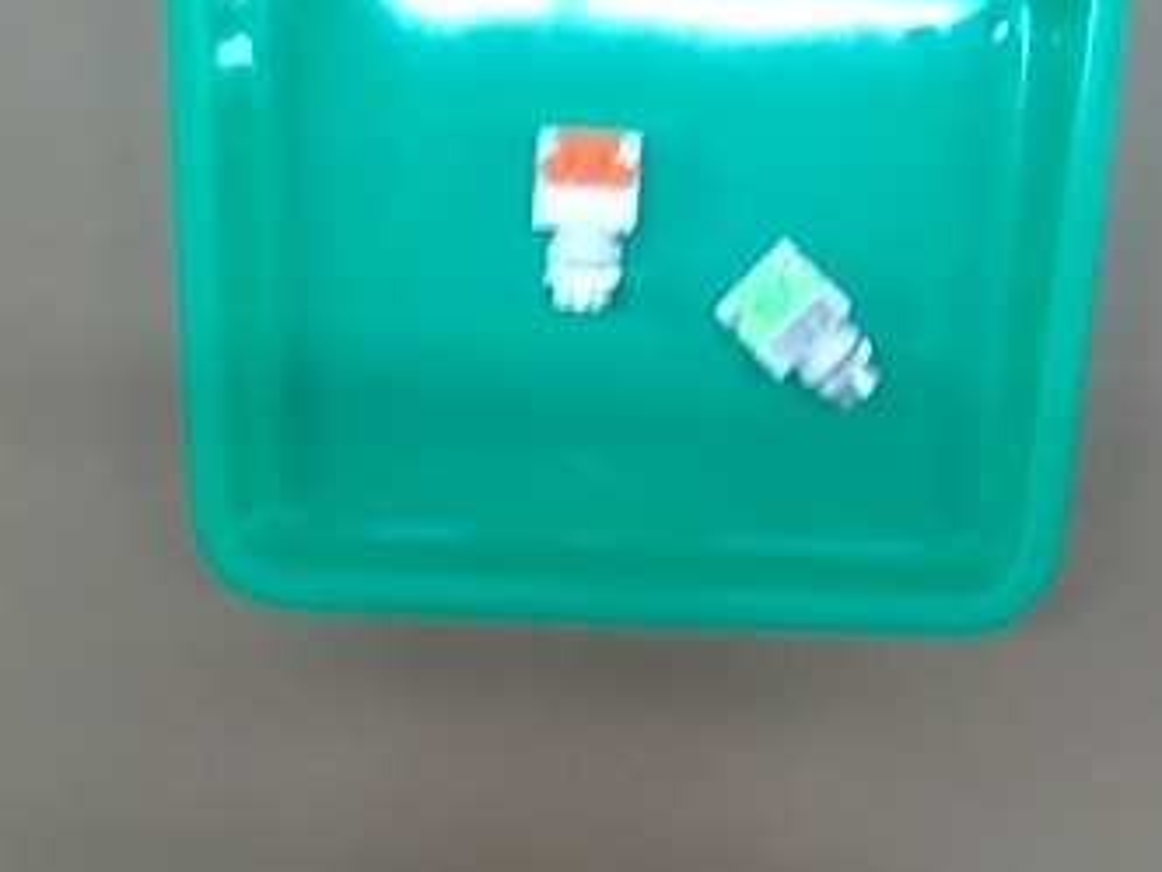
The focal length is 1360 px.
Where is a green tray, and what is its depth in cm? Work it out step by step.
Pixel: (274, 365)
Endpoints: (177, 240), (1097, 273)
Size in the image = √((1097 - 177)² + (273 - 240)²) = 921 px
True size ≈ 33.2 cm
Distance = focal length · true size / size in the image = 1360 · 33.2 / 921 = 49.0 cm
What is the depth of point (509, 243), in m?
0.52
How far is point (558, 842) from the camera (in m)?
0.58
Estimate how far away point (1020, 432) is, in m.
0.51
